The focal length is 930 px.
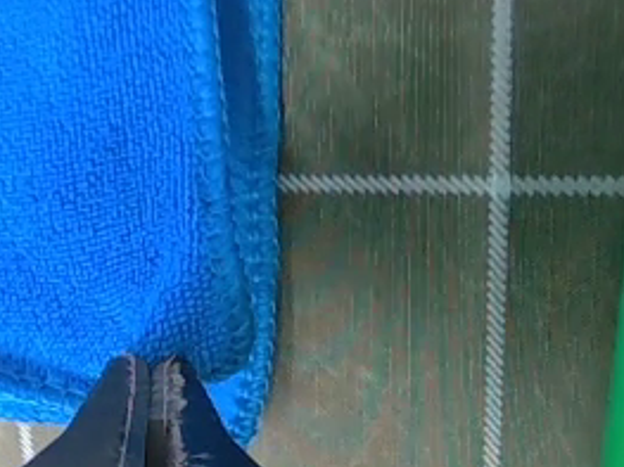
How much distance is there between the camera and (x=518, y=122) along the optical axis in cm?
16.0

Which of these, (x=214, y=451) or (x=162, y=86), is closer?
(x=214, y=451)

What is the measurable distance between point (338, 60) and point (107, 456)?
0.091 m

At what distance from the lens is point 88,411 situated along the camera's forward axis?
4.48 inches

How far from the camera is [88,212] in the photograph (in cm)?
17.4

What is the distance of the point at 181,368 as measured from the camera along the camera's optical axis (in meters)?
0.136

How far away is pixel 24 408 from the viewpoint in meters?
0.188

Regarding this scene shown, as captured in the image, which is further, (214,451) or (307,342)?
(307,342)

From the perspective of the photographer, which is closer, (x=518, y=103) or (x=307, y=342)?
(x=518, y=103)

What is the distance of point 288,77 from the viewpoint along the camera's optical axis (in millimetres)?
168

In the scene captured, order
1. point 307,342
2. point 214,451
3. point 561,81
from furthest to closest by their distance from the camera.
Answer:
1. point 307,342
2. point 561,81
3. point 214,451

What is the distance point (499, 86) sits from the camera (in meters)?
0.159

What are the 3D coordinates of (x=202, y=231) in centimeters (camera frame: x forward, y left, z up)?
(16.9, 2.0, 0.0)

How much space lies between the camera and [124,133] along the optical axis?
0.557 feet

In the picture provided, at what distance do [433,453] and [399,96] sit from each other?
0.069 meters

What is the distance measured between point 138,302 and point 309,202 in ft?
0.122

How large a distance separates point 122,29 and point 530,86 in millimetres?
71

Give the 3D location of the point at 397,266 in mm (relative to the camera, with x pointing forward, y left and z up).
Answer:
(173, -15, -6)

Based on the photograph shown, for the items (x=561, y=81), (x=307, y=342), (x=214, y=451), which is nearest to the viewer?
(x=214, y=451)

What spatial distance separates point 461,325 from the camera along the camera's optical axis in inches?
6.80

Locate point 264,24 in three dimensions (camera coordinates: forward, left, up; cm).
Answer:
(16.4, 0.9, 3.6)

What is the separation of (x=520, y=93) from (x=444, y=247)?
0.029 meters

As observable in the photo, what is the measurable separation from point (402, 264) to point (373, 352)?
0.061 feet
